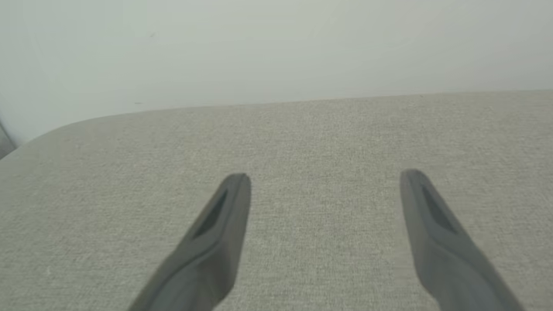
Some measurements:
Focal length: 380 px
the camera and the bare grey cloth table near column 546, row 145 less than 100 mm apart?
No.
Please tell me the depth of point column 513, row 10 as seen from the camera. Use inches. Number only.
19.4
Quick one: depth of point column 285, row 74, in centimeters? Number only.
62.1
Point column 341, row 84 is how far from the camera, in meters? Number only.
0.608
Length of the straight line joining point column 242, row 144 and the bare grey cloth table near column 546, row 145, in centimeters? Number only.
26.3
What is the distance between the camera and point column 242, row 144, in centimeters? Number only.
36.2
